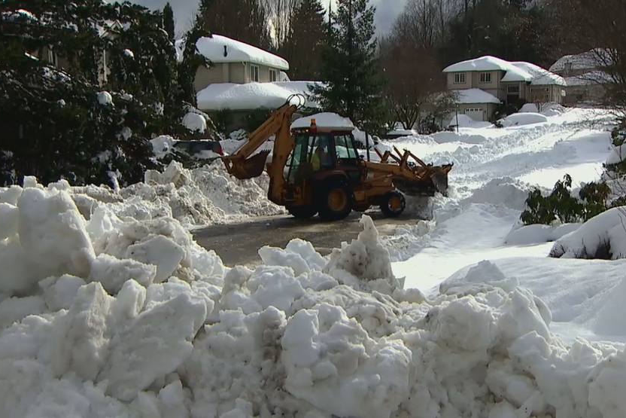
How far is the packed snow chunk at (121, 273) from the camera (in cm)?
375.2
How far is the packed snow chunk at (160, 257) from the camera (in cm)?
405.5
